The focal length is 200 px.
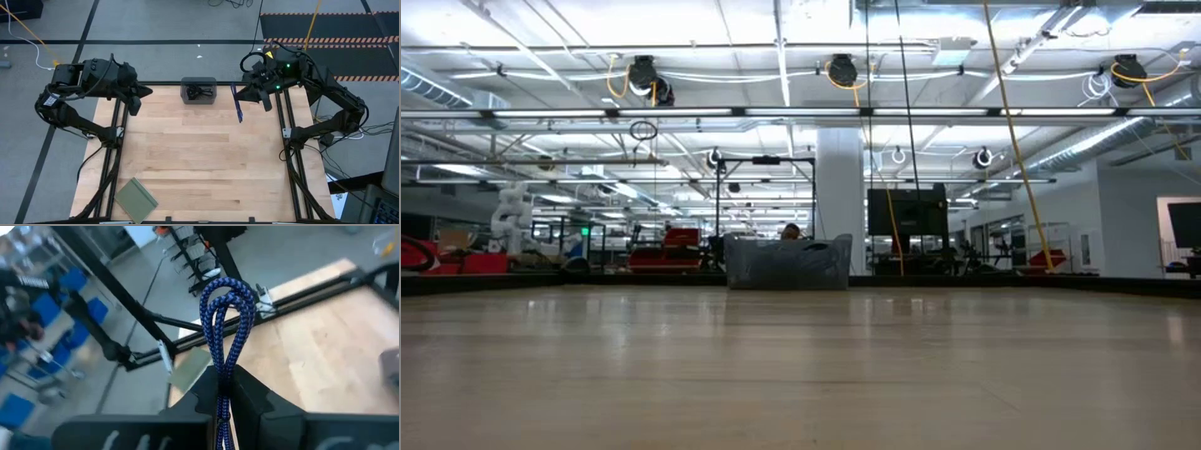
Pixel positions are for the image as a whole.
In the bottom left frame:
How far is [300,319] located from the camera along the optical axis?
26.48 inches

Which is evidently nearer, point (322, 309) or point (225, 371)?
point (225, 371)

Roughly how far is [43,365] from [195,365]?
3.22 metres

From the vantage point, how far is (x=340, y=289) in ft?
2.14

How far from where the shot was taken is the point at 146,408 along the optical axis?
1975 mm

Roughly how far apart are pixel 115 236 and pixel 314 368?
21.286 feet

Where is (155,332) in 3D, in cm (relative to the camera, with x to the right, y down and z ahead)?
(-17.4, -2.5, 78.6)

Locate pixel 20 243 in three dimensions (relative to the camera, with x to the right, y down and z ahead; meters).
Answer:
(-2.888, -1.542, 3.213)

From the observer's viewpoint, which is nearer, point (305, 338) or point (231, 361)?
point (231, 361)

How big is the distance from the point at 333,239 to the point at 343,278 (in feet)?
6.97

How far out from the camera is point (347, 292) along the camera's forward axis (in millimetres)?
647

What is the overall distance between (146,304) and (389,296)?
3.57 metres

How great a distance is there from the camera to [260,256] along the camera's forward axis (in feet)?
9.30

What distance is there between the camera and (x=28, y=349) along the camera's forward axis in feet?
9.30

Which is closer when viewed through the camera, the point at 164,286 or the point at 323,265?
the point at 323,265

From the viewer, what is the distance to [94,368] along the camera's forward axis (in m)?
3.08

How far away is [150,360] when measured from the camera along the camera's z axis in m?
0.93
